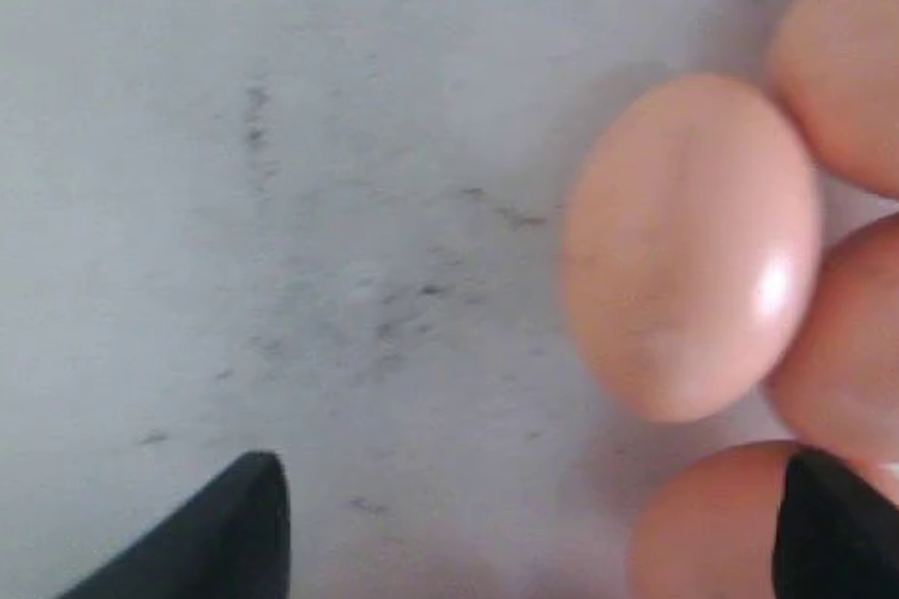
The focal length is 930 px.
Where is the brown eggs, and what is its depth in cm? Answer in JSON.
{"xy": [692, 245], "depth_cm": 13.5}
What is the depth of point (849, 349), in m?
0.151
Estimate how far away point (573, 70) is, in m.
0.170
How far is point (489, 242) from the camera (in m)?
0.176
